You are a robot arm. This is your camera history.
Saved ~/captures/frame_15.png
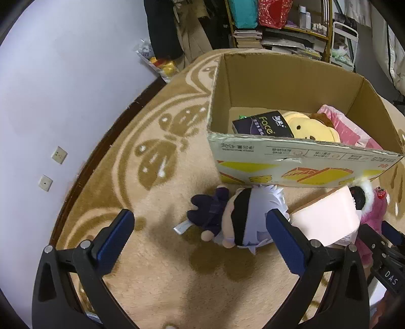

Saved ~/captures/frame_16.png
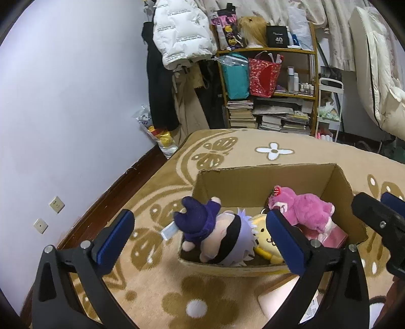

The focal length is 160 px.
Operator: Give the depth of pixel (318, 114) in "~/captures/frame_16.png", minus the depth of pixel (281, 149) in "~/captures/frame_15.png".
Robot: 69.8 centimeters
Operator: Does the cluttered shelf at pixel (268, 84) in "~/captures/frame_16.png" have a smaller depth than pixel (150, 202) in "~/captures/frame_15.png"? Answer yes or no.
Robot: no
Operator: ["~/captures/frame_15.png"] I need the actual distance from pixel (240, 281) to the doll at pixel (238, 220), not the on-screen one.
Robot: ~8.5 centimeters
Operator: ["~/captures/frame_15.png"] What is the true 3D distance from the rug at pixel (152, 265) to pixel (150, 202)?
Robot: ~9.4 centimeters
